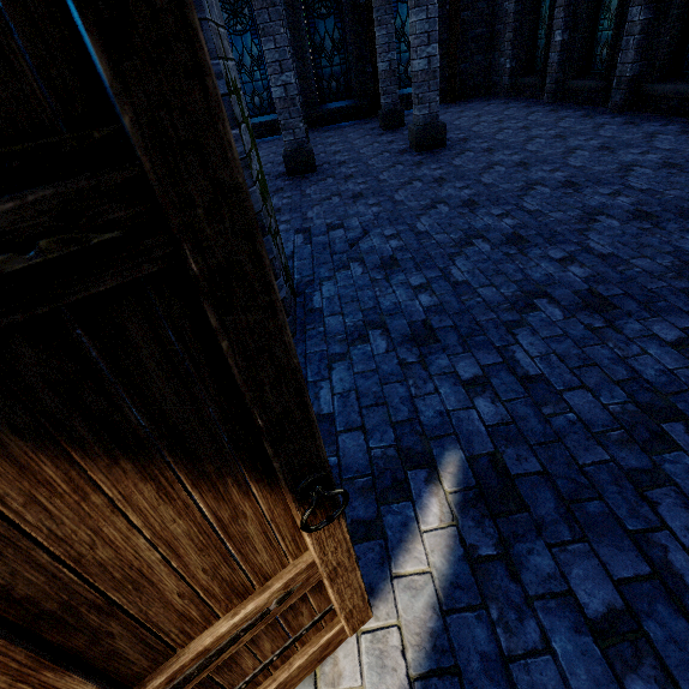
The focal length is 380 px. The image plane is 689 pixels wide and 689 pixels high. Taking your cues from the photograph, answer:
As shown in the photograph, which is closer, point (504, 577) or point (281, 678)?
point (281, 678)

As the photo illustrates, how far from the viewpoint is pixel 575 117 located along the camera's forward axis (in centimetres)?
939

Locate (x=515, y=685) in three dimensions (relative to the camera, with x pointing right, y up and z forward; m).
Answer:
(0.65, -1.29, 1.43)

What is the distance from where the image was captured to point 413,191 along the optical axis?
6.61 m

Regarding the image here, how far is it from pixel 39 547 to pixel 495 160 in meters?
8.48

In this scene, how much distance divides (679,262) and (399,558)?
12.4 feet

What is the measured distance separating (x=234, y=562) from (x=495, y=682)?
3.90ft

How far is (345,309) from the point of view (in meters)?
3.83

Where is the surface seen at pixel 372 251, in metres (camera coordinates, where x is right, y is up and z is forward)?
(0.36, 1.17, 4.86)

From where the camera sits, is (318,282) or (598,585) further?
(318,282)

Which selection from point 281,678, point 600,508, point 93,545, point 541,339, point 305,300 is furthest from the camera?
point 305,300

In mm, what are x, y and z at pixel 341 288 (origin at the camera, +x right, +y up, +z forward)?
(-30, 604, 4190)

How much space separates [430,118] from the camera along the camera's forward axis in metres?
8.66

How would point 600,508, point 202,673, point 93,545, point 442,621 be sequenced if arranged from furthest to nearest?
point 600,508, point 442,621, point 202,673, point 93,545

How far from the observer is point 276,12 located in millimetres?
7406

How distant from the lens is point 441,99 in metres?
15.2

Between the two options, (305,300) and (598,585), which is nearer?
(598,585)

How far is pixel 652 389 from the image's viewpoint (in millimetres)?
2437

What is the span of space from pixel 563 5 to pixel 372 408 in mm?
13205

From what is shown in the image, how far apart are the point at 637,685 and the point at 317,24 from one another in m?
17.9

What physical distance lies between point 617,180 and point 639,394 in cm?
455

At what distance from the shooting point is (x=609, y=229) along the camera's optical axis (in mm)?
4310

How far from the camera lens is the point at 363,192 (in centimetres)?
703
